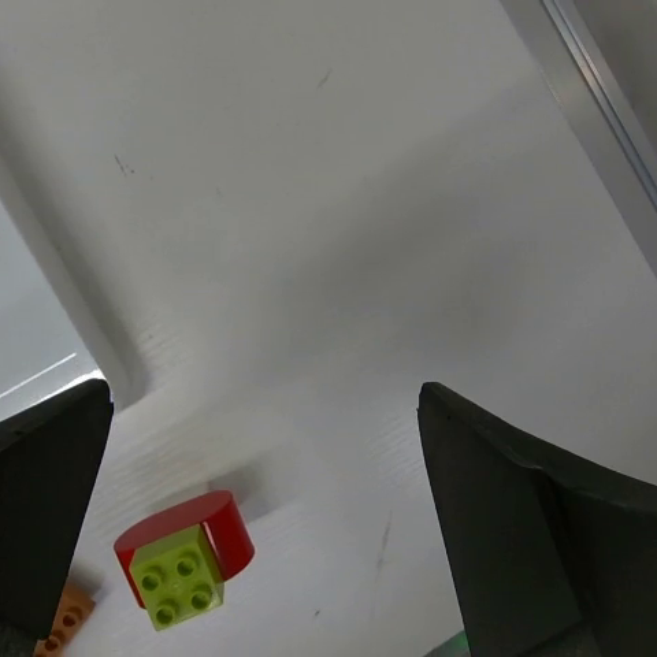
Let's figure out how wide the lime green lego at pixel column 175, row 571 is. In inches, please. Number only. 1.3
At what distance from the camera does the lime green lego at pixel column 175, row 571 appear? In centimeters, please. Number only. 22.7
